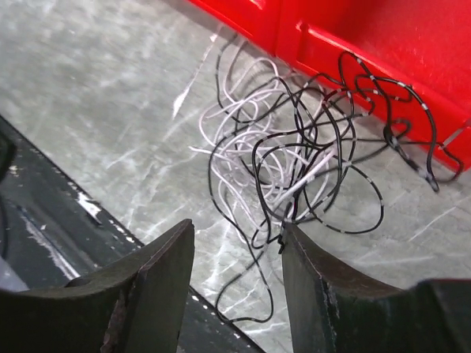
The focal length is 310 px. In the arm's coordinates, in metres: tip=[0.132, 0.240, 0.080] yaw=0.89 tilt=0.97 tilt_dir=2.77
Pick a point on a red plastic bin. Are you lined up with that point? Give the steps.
Red plastic bin: at (434, 45)
Spot straight below the gripper: (283, 217)
Gap right in the picture ≈ 0.092 m
Gap up in the picture ≈ 0.103 m
Picture right, in the arm's axes = (cos(yaw), sin(yaw)) = (cos(0.89), sin(0.89)) = (0.629, 0.777)
Picture up, in the arm's axes = (-sin(yaw), cos(yaw)) = (-0.777, 0.629)
Move = gap right × picture right + gap up × picture up = 0.092 × (0.629, 0.777) + 0.103 × (-0.777, 0.629) = (-0.022, 0.136) m
New position = tip + move = (0.132, 0.240) + (-0.022, 0.136) = (0.110, 0.376) m
Distance to move = √((-0.022)² + 0.136²) = 0.138 m
Lined up (within 0.02 m)? 0.138 ≥ 0.02, so no
